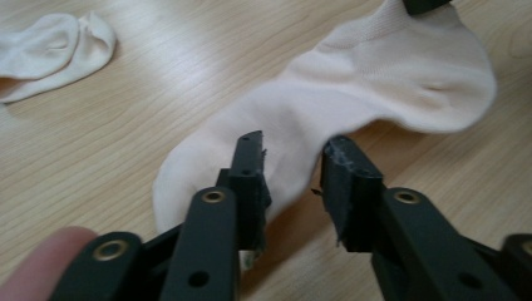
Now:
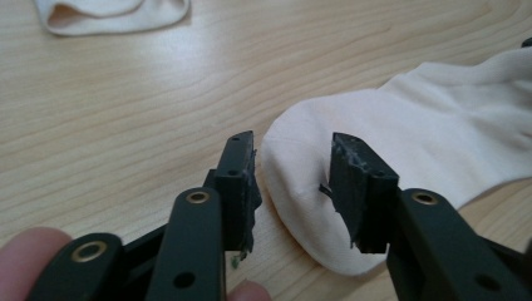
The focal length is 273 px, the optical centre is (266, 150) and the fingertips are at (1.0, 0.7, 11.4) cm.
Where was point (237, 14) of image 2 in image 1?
[160, 42]
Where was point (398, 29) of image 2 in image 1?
[316, 14]
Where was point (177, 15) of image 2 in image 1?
[105, 59]
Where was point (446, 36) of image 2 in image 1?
[367, 7]
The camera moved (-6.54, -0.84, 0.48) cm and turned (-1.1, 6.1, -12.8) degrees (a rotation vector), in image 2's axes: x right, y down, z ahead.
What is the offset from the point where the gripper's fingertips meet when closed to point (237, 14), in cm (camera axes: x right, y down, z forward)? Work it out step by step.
Match in image 1: (160, 42)
Lens distortion: small
Corrected for the turn = (160, 42) rotated by (1.1, -6.1, 12.8) degrees = (153, 6)
Disparity in x = 153 − 237 = -84 px
Pixels from centre = 153 − 266 = -113 px
Depth = (focal length × move right − pixels from centre × move ahead) / disparity = (273 × (-6.54) − (-113) × 0.48) / (-84) = (-1785.42 − (-54.24)) / (-84) = -1731.18 / (-84) = 20.6 cm
Right of the camera = (x − centre x) × depth / focal length = (237 − 266) × 20.6 / 273 = -2.2 cm
Down from the camera = (y − centre y) × depth / focal length = (14 − 150) × 20.6 / 273 = -10.3 cm
From the fingertips = (right, down, depth) − fingertips = (-2.2, -10.3, 20.6) − (1.0, 0.7, 11.4) = (-3.2, -11.0, 9.2) cm
Is that point where the fingertips would close? no
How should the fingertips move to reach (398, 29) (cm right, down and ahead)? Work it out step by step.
Match in image 1: (316, 14)
Lens distortion: small
Corrected for the turn = (316, 14) rotated by (1.1, -6.1, 12.8) degrees = (316, 21)
Disparity in x = 316 − 398 = -82 px
Pixels from centre = 316 − 266 = 50 px
Depth = (focal length × move right − pixels from centre × move ahead) / disparity = (273 × (-6.54) − 50 × 0.48) / (-82) = (-1785.42 − 24) / (-82) = -1809.42 / (-82) = 22.1 cm
Right of the camera ≈ 10.8 cm
Down from the camera ≈ -9.9 cm
From the fingertips = (right, down, depth) − fingertips = (10.8, -9.9, 22.1) − (1.0, 0.7, 11.4) = (9.8, -10.6, 10.7) cm
Is that point where the fingertips would close? no
